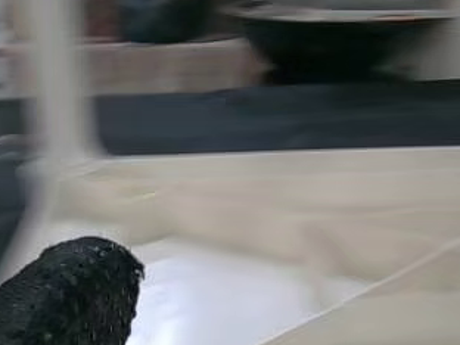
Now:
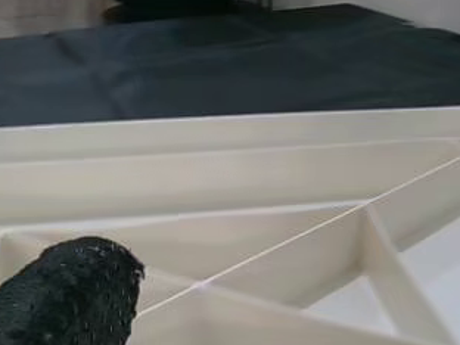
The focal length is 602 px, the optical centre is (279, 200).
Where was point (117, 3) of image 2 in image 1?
[273, 67]
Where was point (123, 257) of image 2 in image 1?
on the gripper
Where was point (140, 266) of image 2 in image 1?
on the gripper
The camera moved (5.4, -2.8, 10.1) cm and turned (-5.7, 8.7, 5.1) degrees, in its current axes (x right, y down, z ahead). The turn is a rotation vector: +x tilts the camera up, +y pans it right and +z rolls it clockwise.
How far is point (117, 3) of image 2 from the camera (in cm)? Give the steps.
In image 1: (273, 67)
Lens distortion: small
Without the rotation = (273, 67) rotated by (5.7, -8.7, -5.1) degrees = (164, 5)
Shift in x = 164 - 117 = 47 px
Pixels from centre = 164 - 279 = -115 px
Depth = (focal length * move right - pixels from centre * move ahead) / shift = (602 * 5.4 - (-115) * 10.1) / 47 = (3250.8 - (-1161.5)) / 47 = 4412.3 / 47 = 93.9 cm
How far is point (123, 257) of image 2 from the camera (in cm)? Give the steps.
In image 1: it moves with the camera, so can't triangulate
Depth: about 9.9 cm
